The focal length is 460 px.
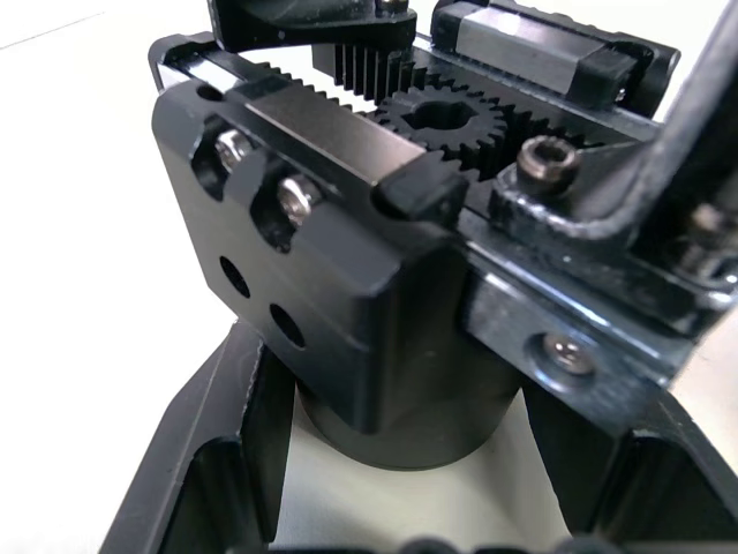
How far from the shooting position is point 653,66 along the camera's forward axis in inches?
2.61

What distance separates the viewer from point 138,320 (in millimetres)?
107

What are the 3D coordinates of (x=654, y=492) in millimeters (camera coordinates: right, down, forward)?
(39, 30, 60)

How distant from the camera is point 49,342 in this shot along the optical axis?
102 mm

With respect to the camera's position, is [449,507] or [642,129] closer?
[642,129]

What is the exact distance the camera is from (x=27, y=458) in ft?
0.283

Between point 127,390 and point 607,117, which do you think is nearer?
point 607,117

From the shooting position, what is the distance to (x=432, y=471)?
0.090 m

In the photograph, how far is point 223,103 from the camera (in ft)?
0.185

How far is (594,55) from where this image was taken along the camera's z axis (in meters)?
0.066

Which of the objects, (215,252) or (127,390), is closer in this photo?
(215,252)

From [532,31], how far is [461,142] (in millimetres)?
25

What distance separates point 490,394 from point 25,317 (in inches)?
4.22

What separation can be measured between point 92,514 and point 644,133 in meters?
0.110

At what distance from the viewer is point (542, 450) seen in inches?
3.05

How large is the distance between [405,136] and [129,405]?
0.078 m

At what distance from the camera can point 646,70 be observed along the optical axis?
0.067m

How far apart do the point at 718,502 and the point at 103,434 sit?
0.102 meters

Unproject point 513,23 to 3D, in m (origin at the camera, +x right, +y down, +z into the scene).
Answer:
(0.024, -0.041, 0.072)

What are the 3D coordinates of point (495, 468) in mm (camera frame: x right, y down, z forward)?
(26, 39, 90)

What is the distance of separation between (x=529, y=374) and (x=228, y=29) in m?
0.065
